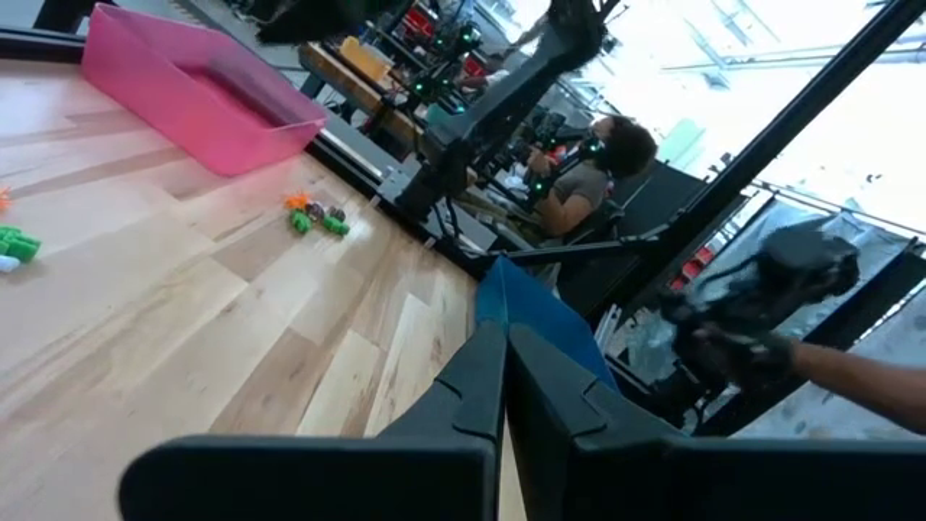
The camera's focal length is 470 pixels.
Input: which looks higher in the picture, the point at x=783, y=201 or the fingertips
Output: the point at x=783, y=201
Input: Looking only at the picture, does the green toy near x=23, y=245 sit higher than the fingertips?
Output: yes
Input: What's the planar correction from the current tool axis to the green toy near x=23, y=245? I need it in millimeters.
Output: 258 mm left and 23 mm down
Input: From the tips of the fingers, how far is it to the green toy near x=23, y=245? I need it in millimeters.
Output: 300 mm
